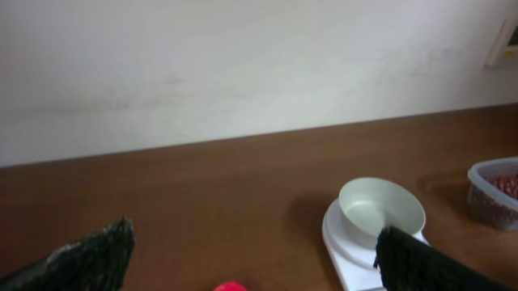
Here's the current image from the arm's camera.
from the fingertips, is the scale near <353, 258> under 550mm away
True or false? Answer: true
